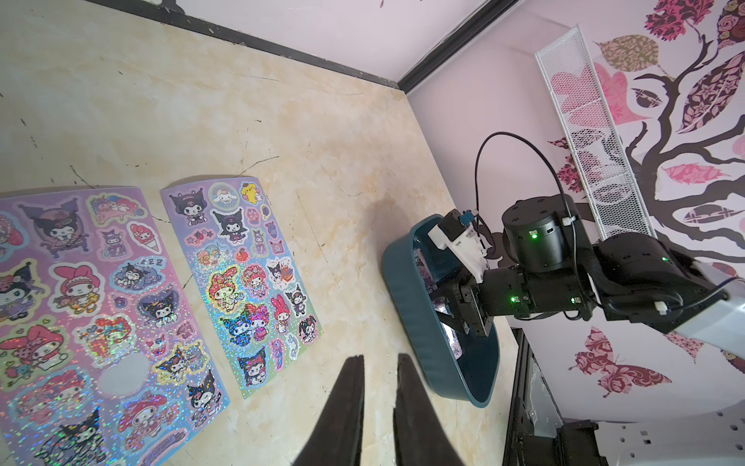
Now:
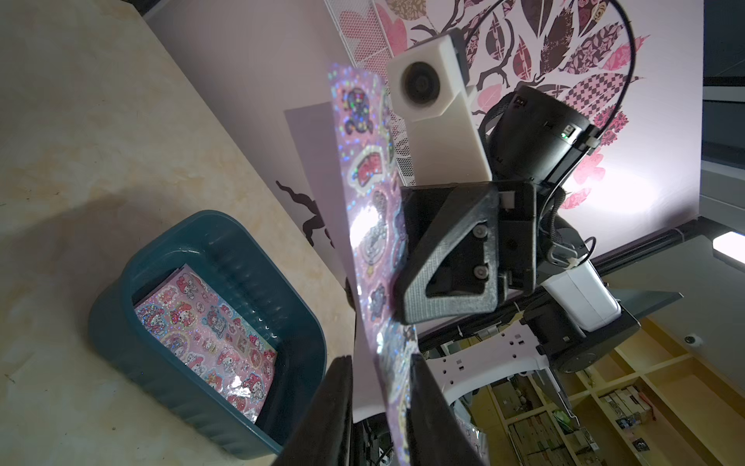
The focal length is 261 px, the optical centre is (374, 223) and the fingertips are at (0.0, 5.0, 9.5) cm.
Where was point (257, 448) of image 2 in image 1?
[453, 384]
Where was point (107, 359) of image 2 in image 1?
[385, 282]
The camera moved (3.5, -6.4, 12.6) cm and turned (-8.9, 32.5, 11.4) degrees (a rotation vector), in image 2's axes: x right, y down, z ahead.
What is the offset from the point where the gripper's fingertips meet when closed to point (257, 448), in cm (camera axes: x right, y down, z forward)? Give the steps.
In image 1: (453, 384)
Lens distortion: small
Without the rotation = (453, 384) rotated by (8.9, -32.5, -11.4) degrees = (325, 326)
Disparity in y = 326 − 448 = -122 px
Pixels from centre = 326 − 223 = 103 px
Depth = (focal length × move down − pixels from centre × move ahead) / disparity = (261 × (-6.4) − 103 × 12.6) / (-122) = (-1670.4 − 1297.8) / (-122) = -2968.2 / (-122) = 24.3 cm
Right of the camera ≈ -11.0 cm
Down from the camera ≈ 19.7 cm
Offset = (right, down, depth) − fingertips = (-11.0, 19.7, 24.3) − (0.0, 5.0, 9.5) = (-11.0, 14.7, 14.8) cm
Would closing now pinch that exact spot? no
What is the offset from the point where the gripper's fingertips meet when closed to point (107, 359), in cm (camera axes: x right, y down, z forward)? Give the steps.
In image 1: (385, 282)
Lens distortion: small
Without the rotation = (385, 282) rotated by (8.9, -32.5, -11.4) degrees = (235, 257)
Disparity in x = 235 − 107 = 128 px
Pixels from centre = 235 − 374 = -139 px
Depth = (focal length × move right − pixels from centre × move ahead) / disparity = (261 × 3.5 − (-139) × 12.6) / 128 = (913.5 − (-1751.4)) / 128 = 2664.9 / 128 = 20.8 cm
Right of the camera ≈ -21.4 cm
Down from the camera ≈ 10.2 cm
Offset = (right, down, depth) − fingertips = (-21.4, 10.2, 20.8) − (0.0, 5.0, 9.5) = (-21.4, 5.2, 11.3) cm
Would closing now pinch that exact spot? no
